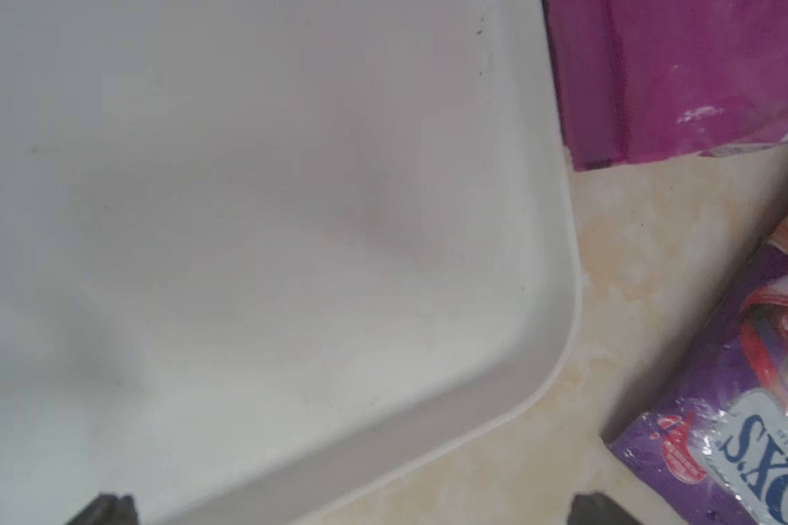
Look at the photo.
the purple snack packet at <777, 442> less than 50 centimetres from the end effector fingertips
yes
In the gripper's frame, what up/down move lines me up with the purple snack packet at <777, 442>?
5.3 centimetres down
